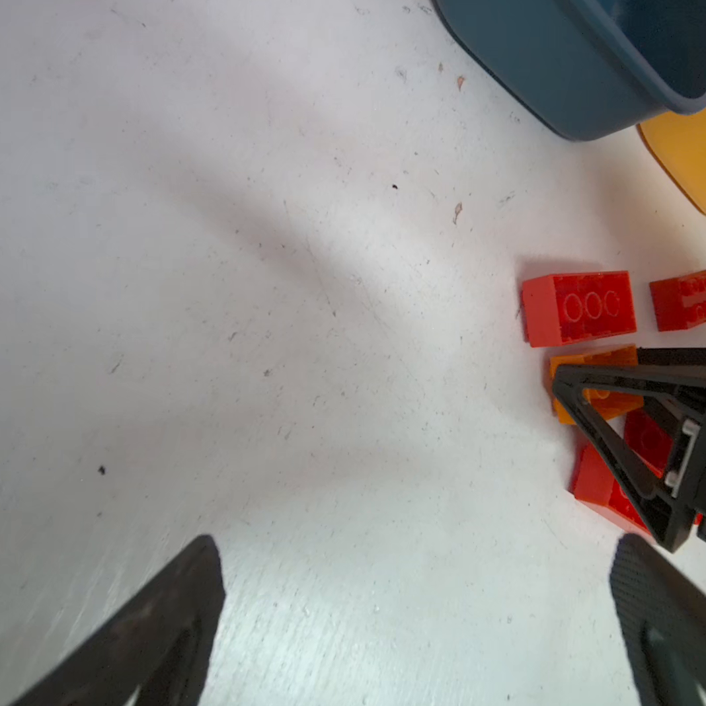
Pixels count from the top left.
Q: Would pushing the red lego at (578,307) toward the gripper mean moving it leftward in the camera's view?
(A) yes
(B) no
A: A
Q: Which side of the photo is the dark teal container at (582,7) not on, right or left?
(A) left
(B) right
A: A
